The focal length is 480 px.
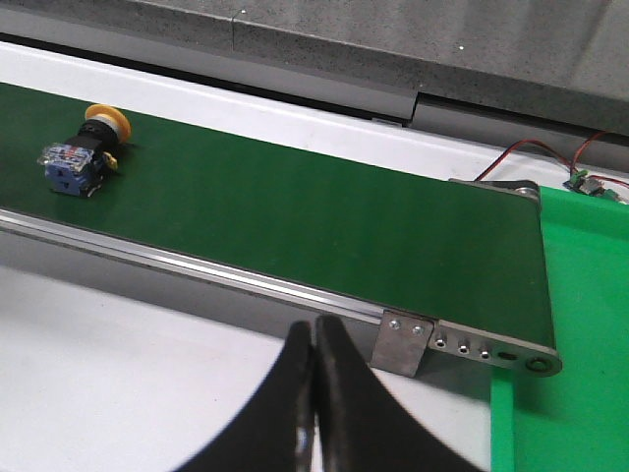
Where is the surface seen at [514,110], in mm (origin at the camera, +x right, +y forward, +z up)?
(220, 529, 124)

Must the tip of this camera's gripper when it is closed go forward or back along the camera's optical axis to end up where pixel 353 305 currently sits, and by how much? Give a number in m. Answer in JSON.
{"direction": "forward", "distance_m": 0.205}

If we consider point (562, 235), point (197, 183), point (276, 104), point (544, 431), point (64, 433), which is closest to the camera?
point (64, 433)

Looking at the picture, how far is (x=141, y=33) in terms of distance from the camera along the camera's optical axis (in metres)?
0.583

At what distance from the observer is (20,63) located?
2.026 feet

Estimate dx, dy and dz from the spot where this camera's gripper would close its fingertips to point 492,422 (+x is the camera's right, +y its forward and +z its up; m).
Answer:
(0.111, 0.190, -0.092)

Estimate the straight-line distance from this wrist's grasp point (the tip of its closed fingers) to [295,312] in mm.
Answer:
233

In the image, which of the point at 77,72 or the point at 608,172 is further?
the point at 77,72

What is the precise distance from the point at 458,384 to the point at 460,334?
2.71 inches

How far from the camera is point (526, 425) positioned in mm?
334

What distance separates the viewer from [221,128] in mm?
557

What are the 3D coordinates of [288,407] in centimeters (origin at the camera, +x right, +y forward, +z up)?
(-0.4, 7.6, -2.8)

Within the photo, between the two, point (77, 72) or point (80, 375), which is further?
point (77, 72)

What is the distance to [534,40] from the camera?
57.8 cm

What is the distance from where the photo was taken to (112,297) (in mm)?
384

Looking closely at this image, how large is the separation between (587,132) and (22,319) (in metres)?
0.578

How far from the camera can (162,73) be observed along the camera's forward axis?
62.9 centimetres

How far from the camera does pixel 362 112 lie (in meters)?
0.599

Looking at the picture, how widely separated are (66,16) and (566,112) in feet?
1.935

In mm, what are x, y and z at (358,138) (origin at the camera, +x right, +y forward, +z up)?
(55, 566, 101)

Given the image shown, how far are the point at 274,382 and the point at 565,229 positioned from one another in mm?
469

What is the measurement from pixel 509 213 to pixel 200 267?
24.5cm

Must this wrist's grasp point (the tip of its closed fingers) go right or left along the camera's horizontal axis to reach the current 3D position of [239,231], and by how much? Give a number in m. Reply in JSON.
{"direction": "left", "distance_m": 0.055}

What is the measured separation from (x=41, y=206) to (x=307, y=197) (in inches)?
7.66

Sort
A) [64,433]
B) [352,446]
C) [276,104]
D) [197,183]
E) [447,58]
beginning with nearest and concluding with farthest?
[352,446]
[64,433]
[197,183]
[447,58]
[276,104]

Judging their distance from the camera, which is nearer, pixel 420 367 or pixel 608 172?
pixel 420 367

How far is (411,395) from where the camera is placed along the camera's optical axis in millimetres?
348
